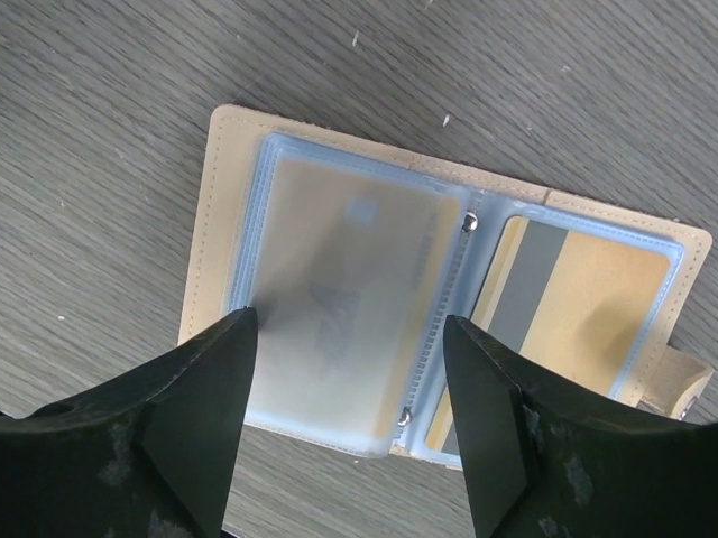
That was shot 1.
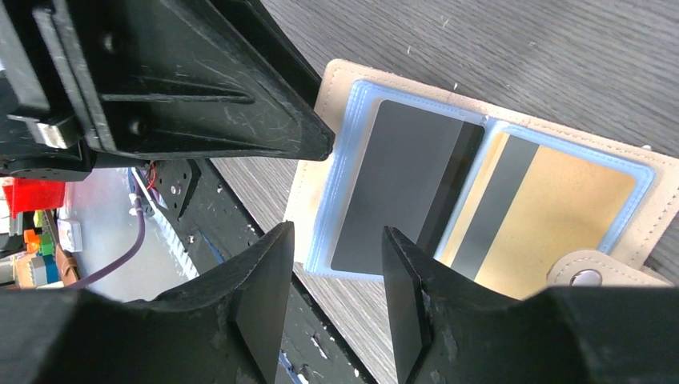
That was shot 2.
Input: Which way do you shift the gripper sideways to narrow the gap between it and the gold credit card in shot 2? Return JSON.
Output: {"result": "right"}
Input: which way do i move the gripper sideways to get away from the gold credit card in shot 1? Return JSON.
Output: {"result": "left"}
